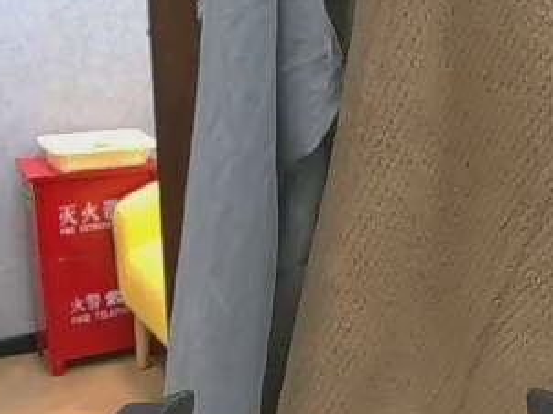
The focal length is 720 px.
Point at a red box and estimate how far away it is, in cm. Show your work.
Position in the image: (85, 321)
Edge pixels: (86, 173), (86, 358)
Size in pixels = 358 − 173 = 185 px
Real size ≈ 52.4 cm
Depth = focal length × real size ÷ size in pixels = 720 × 52.4 ÷ 185 = 203.9 cm
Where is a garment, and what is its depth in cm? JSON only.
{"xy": [268, 92], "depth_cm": 30.1}
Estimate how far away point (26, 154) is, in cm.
200.9
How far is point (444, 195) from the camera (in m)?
0.328
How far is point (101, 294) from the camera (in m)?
1.992
